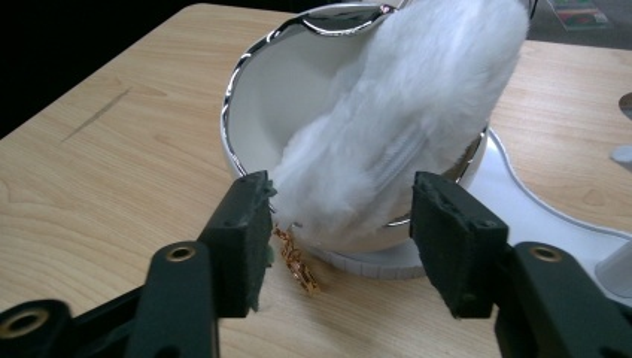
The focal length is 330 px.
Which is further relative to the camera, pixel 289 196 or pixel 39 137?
pixel 39 137

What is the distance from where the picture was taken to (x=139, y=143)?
299 millimetres

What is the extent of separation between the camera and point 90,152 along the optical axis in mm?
300

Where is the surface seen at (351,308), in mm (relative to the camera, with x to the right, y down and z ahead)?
(21, 75, 187)

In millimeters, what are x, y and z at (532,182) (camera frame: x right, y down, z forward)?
(151, 3, 224)

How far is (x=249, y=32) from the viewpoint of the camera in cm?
40.8

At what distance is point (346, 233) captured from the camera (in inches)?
4.95

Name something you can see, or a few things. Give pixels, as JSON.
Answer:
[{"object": "gold chain", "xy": [297, 261]}]

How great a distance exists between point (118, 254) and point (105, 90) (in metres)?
0.228

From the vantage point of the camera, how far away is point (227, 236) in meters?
0.069

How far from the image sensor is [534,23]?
1.502 m

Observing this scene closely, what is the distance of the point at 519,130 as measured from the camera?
0.834 feet

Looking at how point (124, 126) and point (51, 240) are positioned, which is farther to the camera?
point (124, 126)

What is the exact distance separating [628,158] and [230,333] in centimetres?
19.5

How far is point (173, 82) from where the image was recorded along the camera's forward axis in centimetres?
35.6

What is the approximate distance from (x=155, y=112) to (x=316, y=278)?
0.242 metres

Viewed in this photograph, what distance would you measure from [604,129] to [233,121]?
27.5cm

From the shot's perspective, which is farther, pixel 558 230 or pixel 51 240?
pixel 51 240
